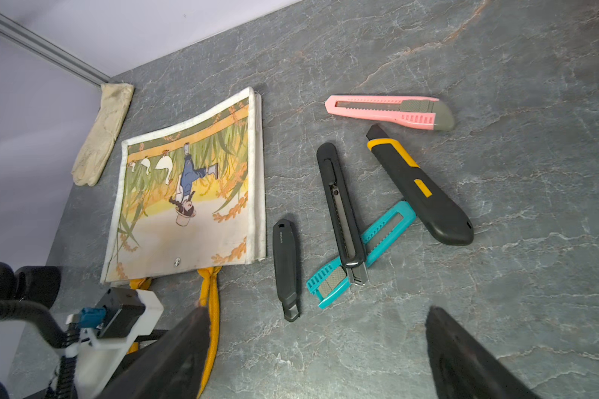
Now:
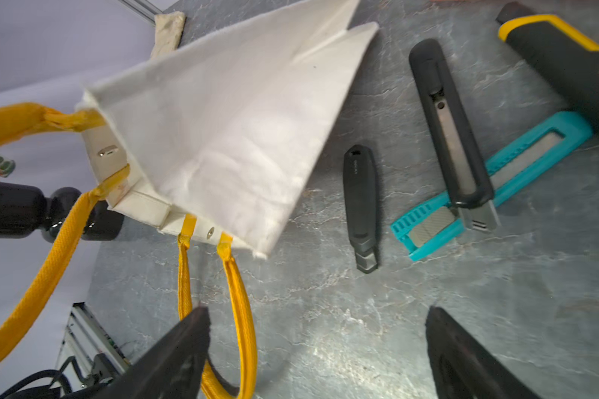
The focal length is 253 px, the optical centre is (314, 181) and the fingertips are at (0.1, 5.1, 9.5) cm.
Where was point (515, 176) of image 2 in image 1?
[379, 243]
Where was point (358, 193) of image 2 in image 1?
[282, 258]
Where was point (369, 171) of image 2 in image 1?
[291, 240]
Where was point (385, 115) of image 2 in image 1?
[303, 194]
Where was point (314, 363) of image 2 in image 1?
out of view
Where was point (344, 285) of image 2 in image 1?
[276, 333]
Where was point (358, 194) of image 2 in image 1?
[283, 258]
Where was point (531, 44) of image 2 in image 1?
[383, 157]
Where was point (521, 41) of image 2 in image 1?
[378, 153]
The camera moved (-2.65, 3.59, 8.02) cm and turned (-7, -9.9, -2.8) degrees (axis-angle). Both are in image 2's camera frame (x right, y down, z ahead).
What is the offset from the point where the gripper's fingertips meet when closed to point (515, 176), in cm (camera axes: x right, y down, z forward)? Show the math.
Same point in image 1: (379, 243)
Lens distortion: small
Without the rotation = (379, 243) rotated by (7, 9.9, 2.8) degrees = (424, 218)
Parallax in x = 424 - 515 = -91 px
Pixels from centre = 424 - 314 = 110 px
Depth = (focal length × move right - pixels from centre × move ahead) / parallax = (253 × (-2.65) - 110 × 8.02) / (-91) = (-670.45 - 882.2) / (-91) = -1552.65 / (-91) = 17.1 cm
Right of the camera = (x - centre x) × depth / focal length = (515 - 314) × 17.1 / 253 = 13.6 cm
Down from the camera = (y - centre y) × depth / focal length = (176 - 181) × 17.1 / 253 = -0.3 cm
From the fingertips = (right, down, depth) - fingertips = (13.6, -0.3, 17.1) - (0.1, 5.1, 9.5) = (13.5, -5.4, 7.6) cm
If I closed now, would that point be between the fingertips? no
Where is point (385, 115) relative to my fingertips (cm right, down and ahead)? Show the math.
Same point in image 1: (303, 194)
Lens distortion: small, but non-square pixels can throw off triangulation
Depth by eye ≈ 24.3 cm
Right of the camera ≈ 6.9 cm
Down from the camera ≈ -5.9 cm
From the fingertips = (right, down, depth) - fingertips = (6.9, -5.9, 24.3) - (0.1, 5.1, 9.5) = (6.8, -11.0, 14.8) cm
If I closed now, would that point be between the fingertips? no
